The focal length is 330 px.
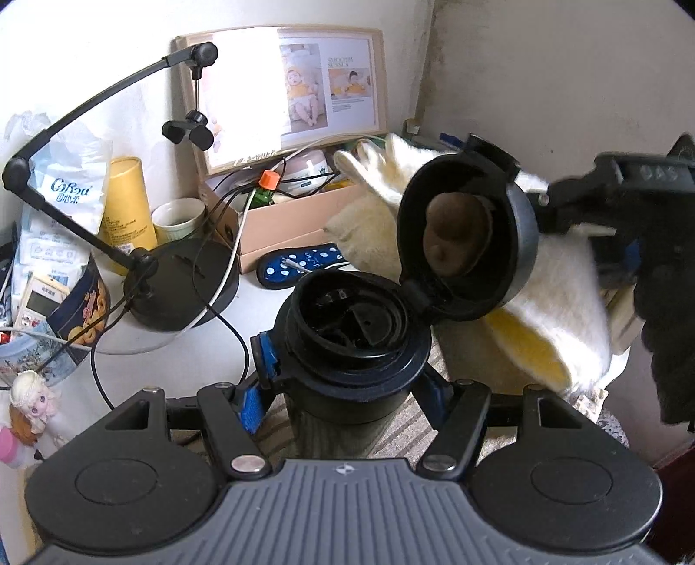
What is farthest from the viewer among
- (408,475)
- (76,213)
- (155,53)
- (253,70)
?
(253,70)

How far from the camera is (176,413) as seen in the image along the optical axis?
0.278 feet

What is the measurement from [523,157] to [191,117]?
58.7 cm

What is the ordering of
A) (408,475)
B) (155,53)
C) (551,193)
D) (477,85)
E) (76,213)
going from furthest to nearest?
1. (477,85)
2. (155,53)
3. (76,213)
4. (551,193)
5. (408,475)

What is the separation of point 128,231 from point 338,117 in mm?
398

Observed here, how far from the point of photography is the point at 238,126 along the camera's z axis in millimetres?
434

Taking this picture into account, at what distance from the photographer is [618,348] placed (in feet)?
1.264

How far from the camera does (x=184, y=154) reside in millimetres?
447

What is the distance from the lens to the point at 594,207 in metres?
0.096

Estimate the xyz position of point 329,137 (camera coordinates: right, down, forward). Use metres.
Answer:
(-0.026, -0.270, 0.533)

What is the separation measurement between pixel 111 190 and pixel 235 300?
0.738ft

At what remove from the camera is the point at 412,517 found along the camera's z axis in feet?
0.149

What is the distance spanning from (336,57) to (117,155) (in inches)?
15.67

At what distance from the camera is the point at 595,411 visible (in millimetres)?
309

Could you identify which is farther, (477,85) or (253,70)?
(477,85)

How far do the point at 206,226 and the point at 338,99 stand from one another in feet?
1.044

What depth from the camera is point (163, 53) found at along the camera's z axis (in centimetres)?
31.7

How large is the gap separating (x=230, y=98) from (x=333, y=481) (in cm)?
50.6

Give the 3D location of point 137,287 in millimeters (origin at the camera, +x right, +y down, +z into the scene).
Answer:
(-247, -2, 336)

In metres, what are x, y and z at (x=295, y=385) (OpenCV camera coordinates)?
(-0.017, 0.033, 0.109)

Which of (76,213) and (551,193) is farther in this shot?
(76,213)

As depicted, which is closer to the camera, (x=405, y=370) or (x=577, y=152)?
(x=405, y=370)

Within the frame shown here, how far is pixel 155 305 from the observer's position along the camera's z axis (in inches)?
13.37
